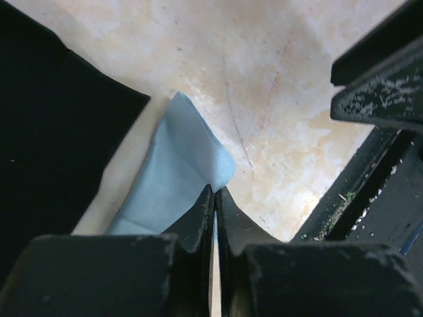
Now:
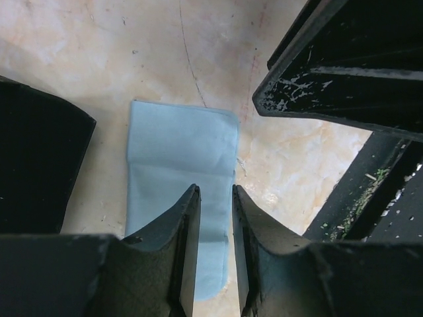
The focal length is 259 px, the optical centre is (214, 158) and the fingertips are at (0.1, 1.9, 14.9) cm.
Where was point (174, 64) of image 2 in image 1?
[212, 68]
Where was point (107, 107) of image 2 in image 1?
[144, 91]
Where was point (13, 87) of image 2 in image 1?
[63, 49]
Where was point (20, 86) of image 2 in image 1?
[68, 51]
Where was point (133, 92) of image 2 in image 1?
[171, 84]
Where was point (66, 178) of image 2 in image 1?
[106, 146]
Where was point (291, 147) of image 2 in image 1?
[293, 159]
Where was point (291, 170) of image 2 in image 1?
[290, 180]
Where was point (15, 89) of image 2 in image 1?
[64, 52]
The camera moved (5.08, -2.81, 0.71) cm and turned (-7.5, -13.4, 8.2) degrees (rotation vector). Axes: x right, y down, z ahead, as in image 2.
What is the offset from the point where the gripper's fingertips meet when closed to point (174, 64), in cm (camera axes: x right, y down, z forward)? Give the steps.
In image 1: (212, 68)
Lens distortion: small
Corrected for the turn = (212, 68) rotated by (7.5, 13.4, -8.2) degrees = (259, 22)
Parallax in x = 259 - 174 = 85 px
Pixels from centre = 259 - 214 = 45 px
Depth = (focal length * move right - pixels from centre * move ahead) / parallax = (259 * 5.08 - 45 * 0.71) / 85 = (1315.72 - 31.95) / 85 = 1283.77 / 85 = 15.1 cm
Right of the camera = (x - centre x) * depth / focal length = (174 - 214) * 15.1 / 259 = -2.3 cm
Down from the camera = (y - centre y) * depth / focal length = (64 - 158) * 15.1 / 259 = -5.5 cm
Offset = (right, down, depth) - fingertips = (-2.3, -5.5, 15.1) - (0.1, 1.9, 14.9) = (-2.4, -7.4, 0.2) cm
Between the fingers? no
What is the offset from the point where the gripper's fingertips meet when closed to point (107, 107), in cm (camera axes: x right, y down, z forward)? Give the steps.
In image 1: (144, 91)
Lens distortion: small
Corrected for the turn = (144, 91) rotated by (7.5, 13.4, -8.2) degrees = (193, 63)
Parallax in x = 193 - 107 = 86 px
Pixels from centre = 193 - 214 = -21 px
Depth = (focal length * move right - pixels from centre * move ahead) / parallax = (259 * 5.08 - (-21) * 0.71) / 86 = (1315.72 - (-14.91)) / 86 = 1330.63 / 86 = 15.5 cm
Right of the camera = (x - centre x) * depth / focal length = (107 - 214) * 15.5 / 259 = -6.4 cm
Down from the camera = (y - centre y) * depth / focal length = (107 - 158) * 15.5 / 259 = -3.1 cm
Offset = (right, down, depth) - fingertips = (-6.4, -3.1, 15.5) - (0.1, 1.9, 14.9) = (-6.5, -5.0, 0.6) cm
Between the fingers? no
